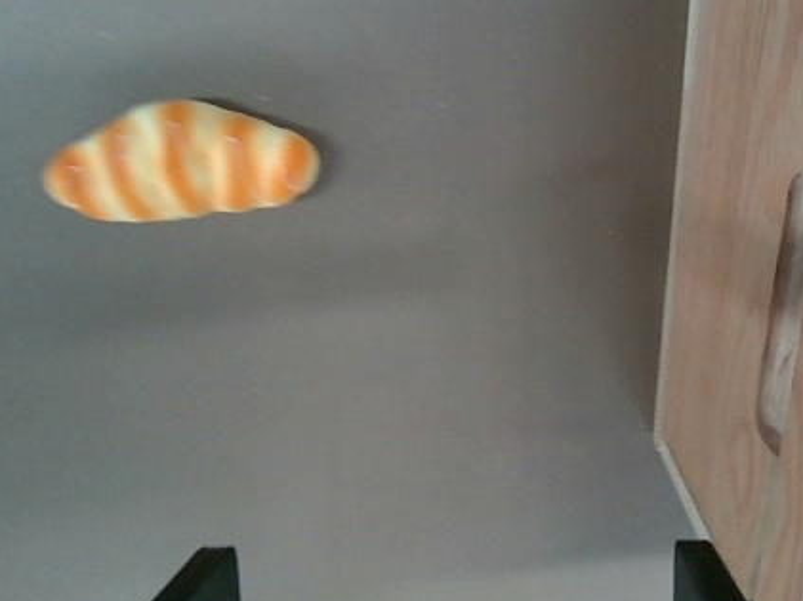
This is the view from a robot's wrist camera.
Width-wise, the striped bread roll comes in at 6.0 centimeters.
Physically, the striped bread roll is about 13.7 centimeters in length.
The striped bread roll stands 3.8 centimeters high.
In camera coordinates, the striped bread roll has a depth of 37.6 centimeters.
